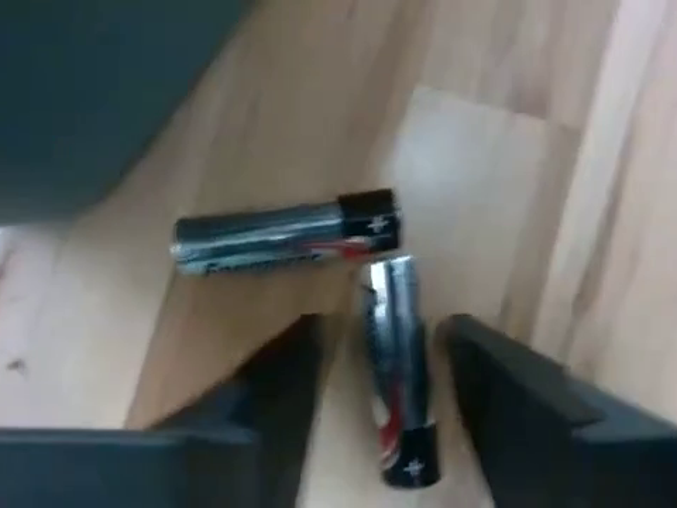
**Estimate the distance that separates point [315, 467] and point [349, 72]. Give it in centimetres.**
7.9

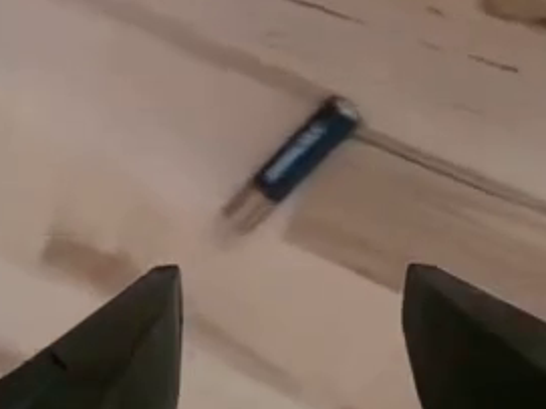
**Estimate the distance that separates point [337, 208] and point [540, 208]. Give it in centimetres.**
5.1

